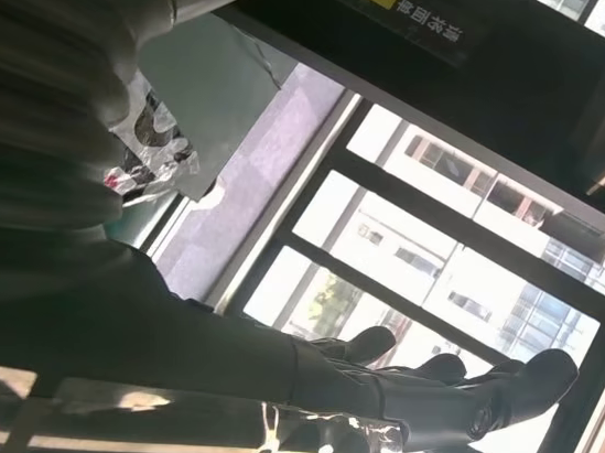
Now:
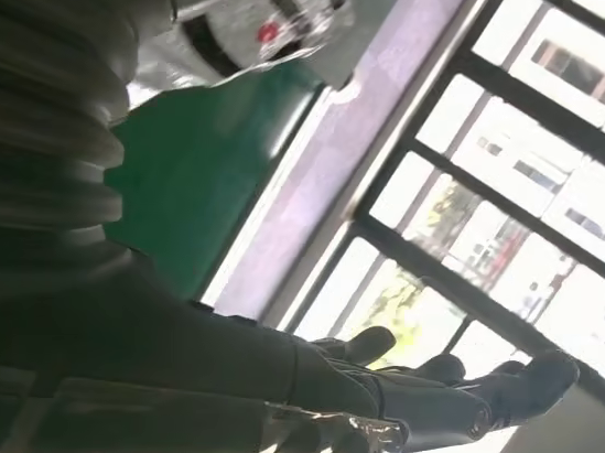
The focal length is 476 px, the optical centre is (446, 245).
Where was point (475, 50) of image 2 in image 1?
[349, 147]
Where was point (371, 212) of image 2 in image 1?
[246, 309]
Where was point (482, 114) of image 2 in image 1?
[359, 206]
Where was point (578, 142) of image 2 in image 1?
[450, 231]
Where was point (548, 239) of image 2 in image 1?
[429, 326]
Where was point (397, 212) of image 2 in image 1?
[274, 307]
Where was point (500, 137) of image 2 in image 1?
[380, 226]
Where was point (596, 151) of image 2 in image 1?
[468, 239]
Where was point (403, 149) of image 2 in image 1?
[278, 244]
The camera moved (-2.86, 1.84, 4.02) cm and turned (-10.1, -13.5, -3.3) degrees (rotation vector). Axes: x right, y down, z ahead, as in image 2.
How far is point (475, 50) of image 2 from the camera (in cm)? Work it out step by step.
Match in image 1: (349, 147)
Lens distortion: small
Without the rotation = (349, 147) rotated by (10.1, 13.5, 3.3) degrees = (469, 55)
Disparity in x = 469 − 475 = -6 px, too small to triangulate
Estimated depth ≈ 260.2 cm
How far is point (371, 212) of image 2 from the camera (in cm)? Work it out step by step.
Match in image 1: (246, 309)
Lens distortion: small
Without the rotation = (246, 309) rotated by (10.1, 13.5, 3.3) degrees = (368, 215)
Disparity in x = 368 − 371 = -3 px, too small to triangulate
Estimated depth ≈ 267.9 cm
